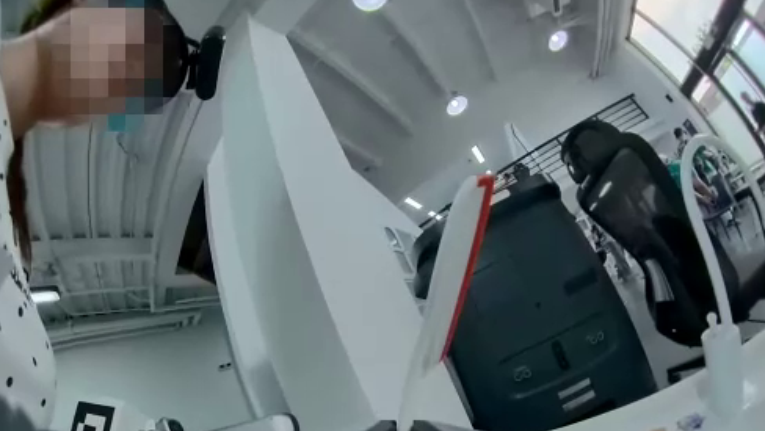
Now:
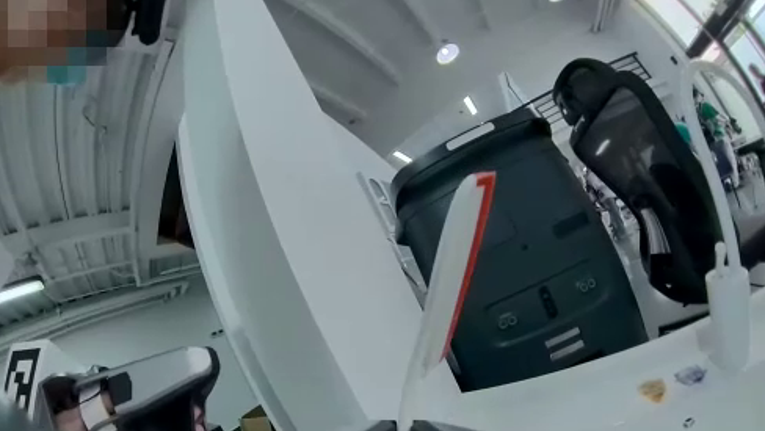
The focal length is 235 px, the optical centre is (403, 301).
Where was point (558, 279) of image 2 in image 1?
[570, 333]
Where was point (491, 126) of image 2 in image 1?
[507, 192]
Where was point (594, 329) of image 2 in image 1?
[604, 379]
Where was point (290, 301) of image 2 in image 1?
[335, 363]
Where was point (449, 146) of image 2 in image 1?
hidden
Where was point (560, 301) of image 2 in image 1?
[571, 354]
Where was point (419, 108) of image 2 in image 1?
[430, 158]
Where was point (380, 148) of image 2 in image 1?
[393, 195]
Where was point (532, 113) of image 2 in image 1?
[542, 174]
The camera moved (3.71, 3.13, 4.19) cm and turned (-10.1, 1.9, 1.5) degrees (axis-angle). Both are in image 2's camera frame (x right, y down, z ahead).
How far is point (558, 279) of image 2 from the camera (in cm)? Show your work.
Same point in image 1: (570, 333)
Lens distortion: too large to triangulate
Depth: about 53.7 cm
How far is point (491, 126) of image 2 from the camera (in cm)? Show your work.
Same point in image 1: (507, 192)
Lens distortion: too large to triangulate
Depth: about 46.6 cm
